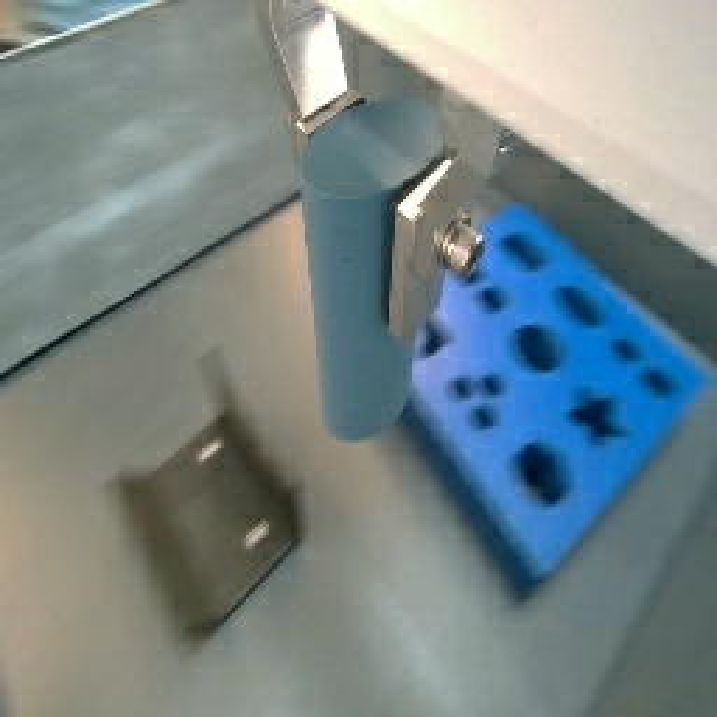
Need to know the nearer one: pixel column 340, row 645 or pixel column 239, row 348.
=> pixel column 340, row 645
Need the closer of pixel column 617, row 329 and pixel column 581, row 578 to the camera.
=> pixel column 581, row 578
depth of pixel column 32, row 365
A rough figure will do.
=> 442 mm
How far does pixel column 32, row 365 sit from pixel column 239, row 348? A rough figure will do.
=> 211 mm
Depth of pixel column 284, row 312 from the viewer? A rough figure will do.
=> 480 mm
